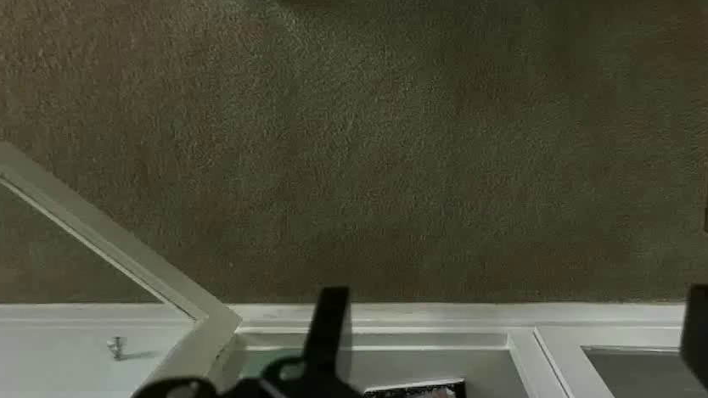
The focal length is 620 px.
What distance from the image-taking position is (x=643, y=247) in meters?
1.104

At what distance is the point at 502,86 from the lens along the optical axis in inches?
41.11

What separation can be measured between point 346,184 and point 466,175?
21.2 cm

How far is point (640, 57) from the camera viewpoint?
3.337 feet

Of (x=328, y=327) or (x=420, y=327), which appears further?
(x=420, y=327)

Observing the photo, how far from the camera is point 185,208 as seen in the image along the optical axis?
3.725 feet

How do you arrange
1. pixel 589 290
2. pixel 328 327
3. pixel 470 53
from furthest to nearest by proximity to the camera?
pixel 589 290, pixel 470 53, pixel 328 327

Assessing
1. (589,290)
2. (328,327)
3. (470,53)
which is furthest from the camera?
(589,290)

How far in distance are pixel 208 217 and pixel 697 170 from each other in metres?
0.873

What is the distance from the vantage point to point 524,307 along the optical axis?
3.752 feet

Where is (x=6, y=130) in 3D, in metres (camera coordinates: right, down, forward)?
(-0.591, -0.116, 1.123)

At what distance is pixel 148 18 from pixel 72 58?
0.146 meters

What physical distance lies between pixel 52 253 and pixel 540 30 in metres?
0.917

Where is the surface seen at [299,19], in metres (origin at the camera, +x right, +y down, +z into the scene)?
(-0.087, -0.292, 1.038)

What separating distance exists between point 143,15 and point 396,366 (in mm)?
731

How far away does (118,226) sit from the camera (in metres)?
1.098

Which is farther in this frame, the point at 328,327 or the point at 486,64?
the point at 486,64

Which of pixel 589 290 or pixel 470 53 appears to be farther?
pixel 589 290

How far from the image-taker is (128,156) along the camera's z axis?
1.118 m

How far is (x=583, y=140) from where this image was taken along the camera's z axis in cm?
106.0

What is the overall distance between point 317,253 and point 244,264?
0.446 feet

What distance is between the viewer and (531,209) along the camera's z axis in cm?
109.9

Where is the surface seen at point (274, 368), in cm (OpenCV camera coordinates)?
(-1.4, 3.1, 11.5)
